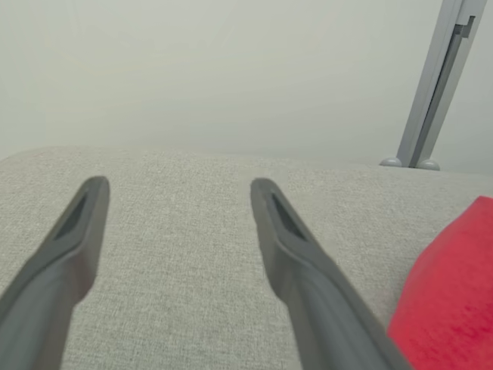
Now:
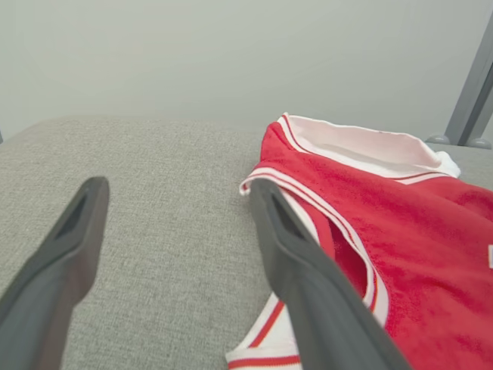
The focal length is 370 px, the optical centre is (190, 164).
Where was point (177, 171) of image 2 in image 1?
[144, 196]
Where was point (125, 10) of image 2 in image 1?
[98, 46]
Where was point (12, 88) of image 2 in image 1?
out of view
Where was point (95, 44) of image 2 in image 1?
[70, 78]
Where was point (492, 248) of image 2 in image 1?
moved
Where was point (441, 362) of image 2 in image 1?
hidden
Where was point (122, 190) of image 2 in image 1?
hidden
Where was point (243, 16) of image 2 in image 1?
[208, 52]
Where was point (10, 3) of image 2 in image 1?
out of view
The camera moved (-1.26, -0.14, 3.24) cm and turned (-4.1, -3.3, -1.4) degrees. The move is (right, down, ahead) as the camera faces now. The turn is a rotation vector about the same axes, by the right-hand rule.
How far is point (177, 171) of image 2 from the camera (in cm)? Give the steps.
In image 1: (144, 196)
Lens distortion: small
Corrected for the turn = (144, 196) rotated by (4.1, 3.3, 1.4) degrees = (165, 168)
Parallax in x = 165 - 177 = -12 px
Pixels from centre = 165 - 190 = -25 px
Depth = (focal length * move right - pixels from centre * move ahead) / parallax = (370 * (-1.26) - (-25) * 3.24) / (-12) = (-466.2 - (-81)) / (-12) = -385.2 / (-12) = 32.1 cm
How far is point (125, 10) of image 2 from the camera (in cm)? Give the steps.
In image 1: (98, 46)
Lens distortion: small
Corrected for the turn = (98, 46) rotated by (4.1, 3.3, 1.4) degrees = (122, 16)
Parallax in y = 16 - 10 = 6 px, too small to triangulate
Estimated depth ~ 66.2 cm
